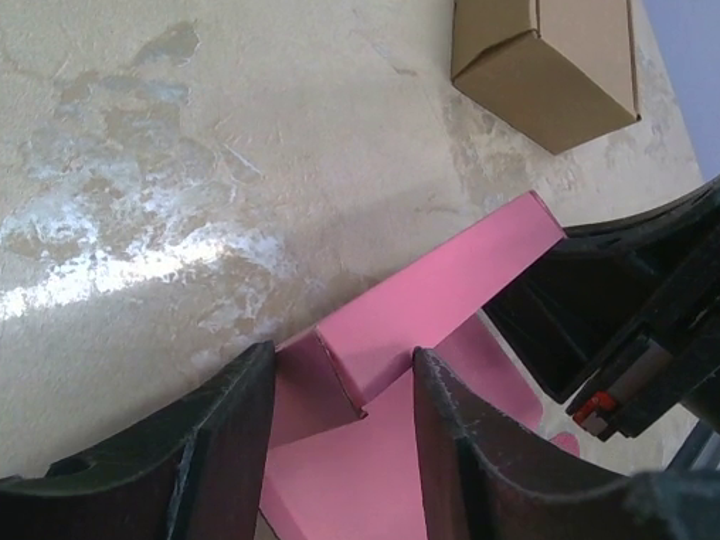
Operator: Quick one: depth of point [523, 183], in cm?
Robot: ~35.6 cm
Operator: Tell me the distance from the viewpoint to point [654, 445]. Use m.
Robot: ~0.393 m
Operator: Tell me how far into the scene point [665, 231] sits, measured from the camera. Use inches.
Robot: ~6.7 in
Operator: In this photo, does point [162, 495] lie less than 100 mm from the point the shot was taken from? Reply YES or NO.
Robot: YES
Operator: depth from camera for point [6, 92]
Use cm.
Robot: ~18.0 cm
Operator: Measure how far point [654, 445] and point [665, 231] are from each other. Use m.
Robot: ~0.289 m
